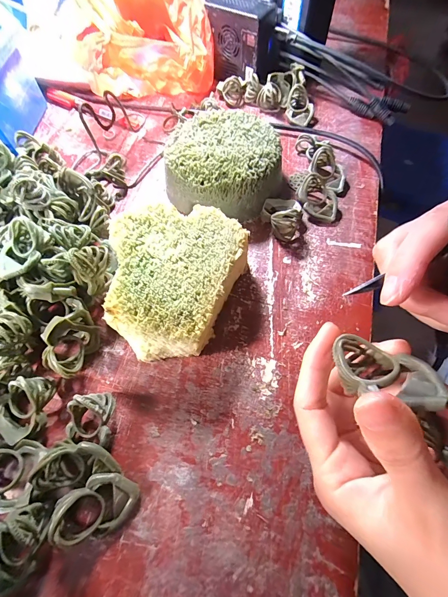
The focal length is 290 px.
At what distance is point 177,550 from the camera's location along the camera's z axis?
0.157 meters

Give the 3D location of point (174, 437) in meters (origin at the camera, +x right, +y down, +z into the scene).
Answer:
(-0.031, 0.088, 0.184)

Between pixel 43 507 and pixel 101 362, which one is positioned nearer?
pixel 43 507

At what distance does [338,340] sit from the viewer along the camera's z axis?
5.22 inches

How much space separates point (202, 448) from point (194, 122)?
0.898 feet

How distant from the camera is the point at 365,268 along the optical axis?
0.237 m

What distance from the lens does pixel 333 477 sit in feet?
0.424

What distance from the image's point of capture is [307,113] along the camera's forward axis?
320 millimetres

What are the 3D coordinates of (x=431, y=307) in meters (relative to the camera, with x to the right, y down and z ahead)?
(0.098, 0.004, 0.136)

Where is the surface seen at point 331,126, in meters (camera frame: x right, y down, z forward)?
(0.122, -0.195, 0.325)

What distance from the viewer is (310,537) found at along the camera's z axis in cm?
15.8

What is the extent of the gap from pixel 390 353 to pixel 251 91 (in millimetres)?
343

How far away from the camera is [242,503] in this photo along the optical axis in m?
0.166

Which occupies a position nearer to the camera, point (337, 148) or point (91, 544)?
point (91, 544)

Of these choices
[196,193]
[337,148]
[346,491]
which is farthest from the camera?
[337,148]

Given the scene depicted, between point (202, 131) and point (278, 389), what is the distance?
22.9cm

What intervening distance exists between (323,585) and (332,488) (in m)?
0.067

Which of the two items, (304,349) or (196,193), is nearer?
(304,349)

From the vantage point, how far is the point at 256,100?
341mm

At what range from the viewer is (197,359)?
0.678ft

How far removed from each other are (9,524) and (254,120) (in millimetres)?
329

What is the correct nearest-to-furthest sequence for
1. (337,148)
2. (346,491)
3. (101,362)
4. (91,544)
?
(346,491), (91,544), (101,362), (337,148)

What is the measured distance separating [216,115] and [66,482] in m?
0.309
